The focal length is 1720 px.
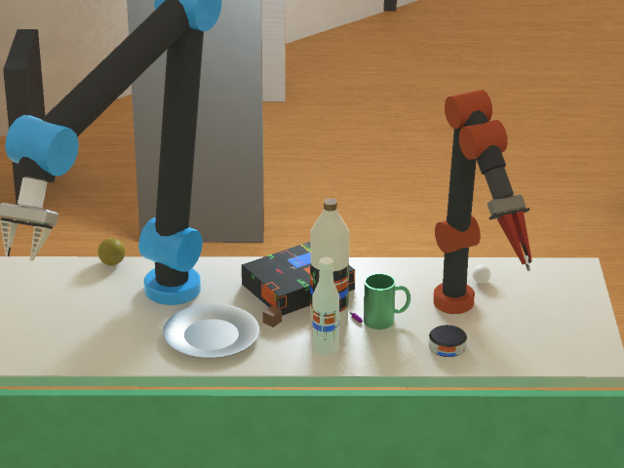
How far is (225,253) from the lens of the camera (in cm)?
546.5

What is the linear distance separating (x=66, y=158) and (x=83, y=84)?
0.171 metres

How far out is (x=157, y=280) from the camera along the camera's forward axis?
404.0cm

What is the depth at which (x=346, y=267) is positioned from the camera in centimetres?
388.5

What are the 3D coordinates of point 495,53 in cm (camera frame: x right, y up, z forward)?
(72.3, 71.2, 676.2)

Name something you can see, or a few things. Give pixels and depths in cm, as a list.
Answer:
- bottle (331,247): 383.2 cm
- ball (482,274): 408.4 cm

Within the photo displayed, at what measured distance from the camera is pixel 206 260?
419.6cm

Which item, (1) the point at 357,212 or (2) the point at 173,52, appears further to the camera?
(1) the point at 357,212

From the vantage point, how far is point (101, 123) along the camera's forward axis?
623.2 cm

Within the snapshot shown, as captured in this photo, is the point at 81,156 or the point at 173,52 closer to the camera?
the point at 173,52

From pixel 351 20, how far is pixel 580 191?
62.36 inches

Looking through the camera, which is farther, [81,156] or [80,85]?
[81,156]

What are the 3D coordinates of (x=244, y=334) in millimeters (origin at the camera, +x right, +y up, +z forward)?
(-154, -229, 3905)

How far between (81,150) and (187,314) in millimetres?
2199

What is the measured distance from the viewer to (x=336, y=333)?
12.599 feet

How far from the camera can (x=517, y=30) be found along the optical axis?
694.7 cm

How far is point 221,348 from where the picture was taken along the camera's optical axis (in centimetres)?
386.7

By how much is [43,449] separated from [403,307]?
93.2 cm
